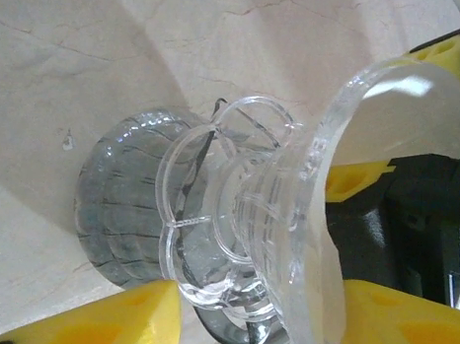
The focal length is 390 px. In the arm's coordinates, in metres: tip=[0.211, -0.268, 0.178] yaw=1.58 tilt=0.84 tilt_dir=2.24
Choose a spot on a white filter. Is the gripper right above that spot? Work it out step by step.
White filter: pixel (410, 113)
Going straight down, the gripper lands at: (259, 300)
Offset right in the image ≈ 0.056 m
Offset up in the image ≈ 0.048 m
Image right, in the arm's axes = (cos(yaw), sin(yaw)) = (cos(1.58), sin(1.58)) = (-0.009, 1.000)
Image up, in the arm's axes = (-sin(yaw), cos(yaw)) = (-1.000, -0.009)
Move = offset right × image right + offset up × image up = 0.056 × (-0.009, 1.000) + 0.048 × (-1.000, -0.009) = (-0.049, 0.056) m
New position = tip + move = (0.211, -0.268) + (-0.049, 0.056) = (0.162, -0.212) m
Distance to move = √((-0.049)² + 0.056²) = 0.074 m
Lined up (within 0.02 m)? 0.074 ≥ 0.02, so no
